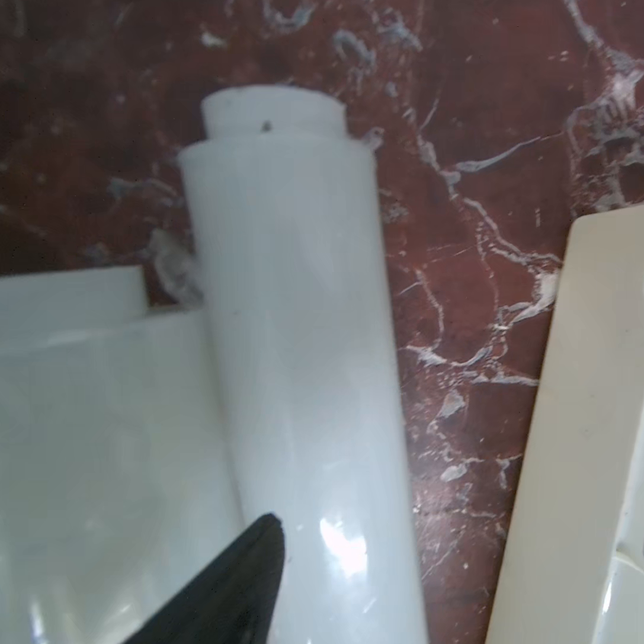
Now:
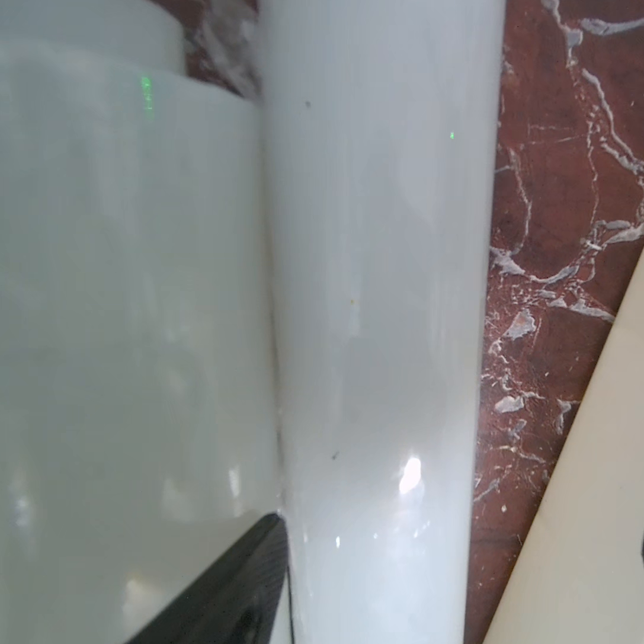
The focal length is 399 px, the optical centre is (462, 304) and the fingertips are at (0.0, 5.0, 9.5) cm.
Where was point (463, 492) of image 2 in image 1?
[407, 564]
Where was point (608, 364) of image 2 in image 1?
[539, 421]
